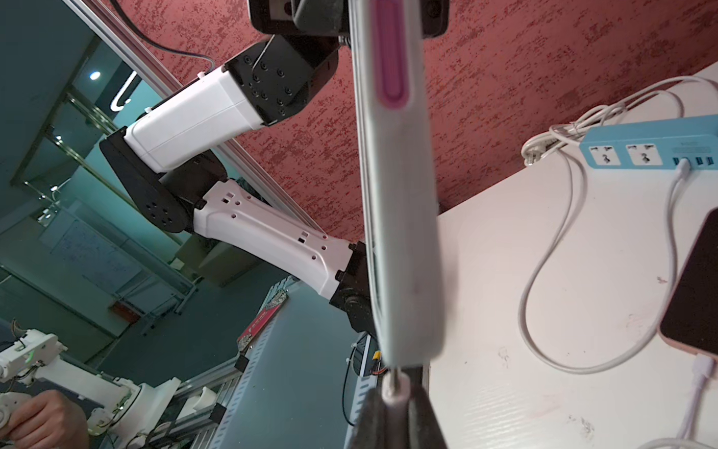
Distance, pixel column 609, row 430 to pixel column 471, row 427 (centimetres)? 13.4 centimetres
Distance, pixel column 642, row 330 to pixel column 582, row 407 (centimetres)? 8.9 centimetres
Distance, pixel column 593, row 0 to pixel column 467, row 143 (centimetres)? 28.5 centimetres
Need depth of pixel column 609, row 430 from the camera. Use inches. 10.9 inches
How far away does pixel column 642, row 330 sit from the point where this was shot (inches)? 12.0 inches
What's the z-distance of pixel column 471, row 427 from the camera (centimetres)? 36.7 centimetres
